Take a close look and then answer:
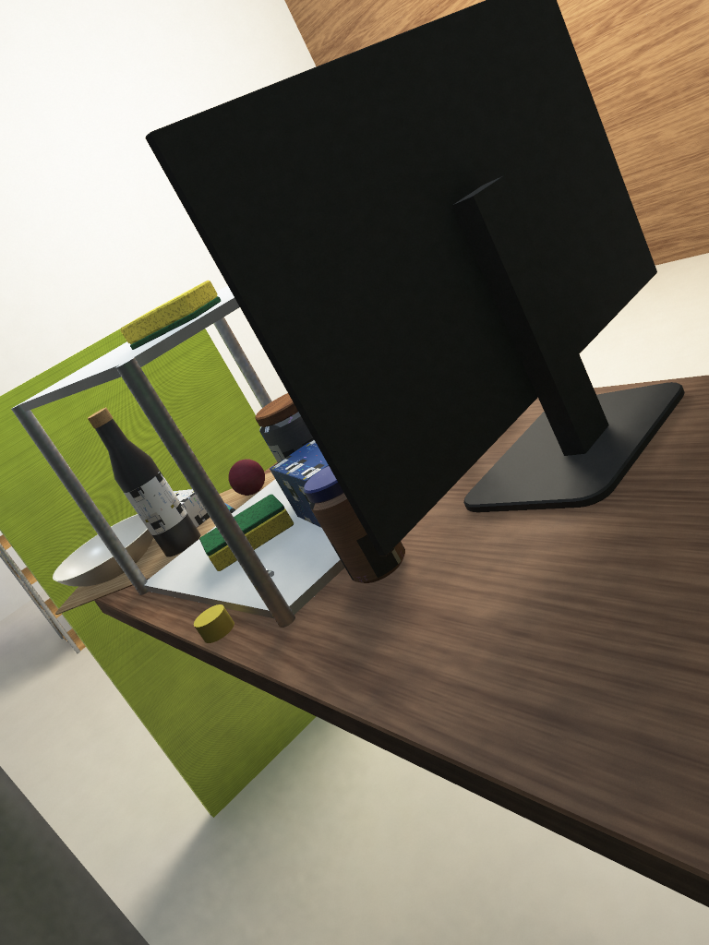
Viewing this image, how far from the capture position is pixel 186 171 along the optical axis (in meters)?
0.533

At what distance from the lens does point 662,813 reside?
0.398 metres

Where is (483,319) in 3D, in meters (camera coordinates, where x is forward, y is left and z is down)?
(0.728, -0.120, -0.142)

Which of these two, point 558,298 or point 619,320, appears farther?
point 619,320

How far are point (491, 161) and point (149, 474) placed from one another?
0.634m

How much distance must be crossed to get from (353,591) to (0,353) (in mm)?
3378

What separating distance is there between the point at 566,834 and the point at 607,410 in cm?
50.5

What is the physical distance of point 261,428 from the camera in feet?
3.389

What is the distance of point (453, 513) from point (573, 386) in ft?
0.583

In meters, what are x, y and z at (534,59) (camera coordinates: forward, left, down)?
(0.815, -0.188, -0.430)

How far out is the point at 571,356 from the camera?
2.529 ft

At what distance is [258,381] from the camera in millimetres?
1183

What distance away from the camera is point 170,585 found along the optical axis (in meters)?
1.012

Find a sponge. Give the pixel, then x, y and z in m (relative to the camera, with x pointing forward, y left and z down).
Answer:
(254, 526), at (0.970, 0.124, 0.067)

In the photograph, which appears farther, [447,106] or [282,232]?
[447,106]

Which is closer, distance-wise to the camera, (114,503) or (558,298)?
(558,298)

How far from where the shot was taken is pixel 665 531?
61.2 cm

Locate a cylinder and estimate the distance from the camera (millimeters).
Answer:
[213, 624], 824 millimeters

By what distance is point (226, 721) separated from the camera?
1.630m
